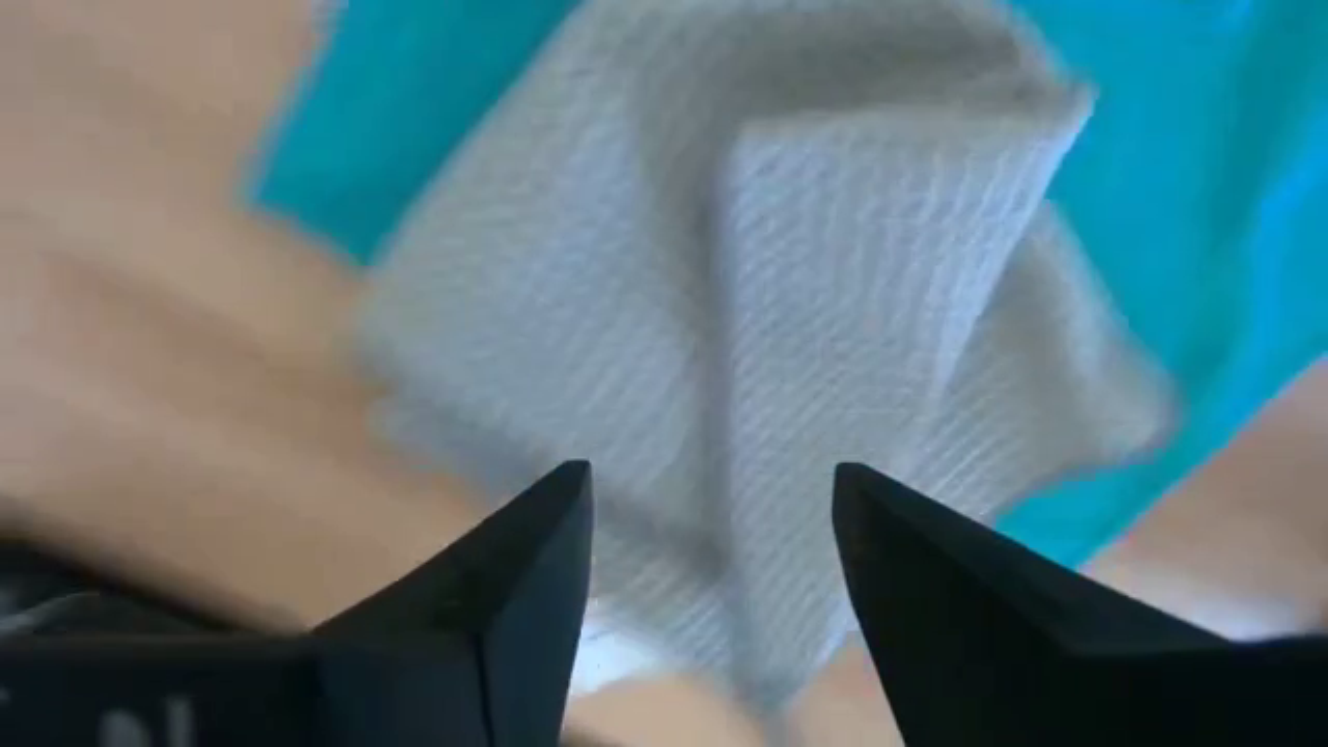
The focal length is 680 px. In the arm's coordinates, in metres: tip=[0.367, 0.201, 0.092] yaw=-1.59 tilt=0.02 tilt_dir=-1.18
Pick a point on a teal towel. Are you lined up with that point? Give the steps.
Teal towel: pixel (1192, 185)
Where the gripper would land: (692, 324)
Offset right in the image ≈ 0.149 m
Offset up in the image ≈ 0.040 m
Image right, in the arm's axes = (cos(yaw), sin(yaw)) = (cos(-1.59), sin(-1.59)) = (-0.019, -1.000)
Image up, in the arm's axes = (-sin(yaw), cos(yaw)) = (1.000, -0.019)
Move = offset right × image right + offset up × image up = 0.149 × (-0.019, -1.000) + 0.040 × (1.000, -0.019) = (0.037, -0.150) m
Target = tip + move = (0.367, 0.201) + (0.037, -0.150) = (0.404, 0.051) m
Length of the move = √(0.037² + (-0.150)²) = 0.154 m
Lined up (within 0.02 m)? 0.154 ≥ 0.02, so no
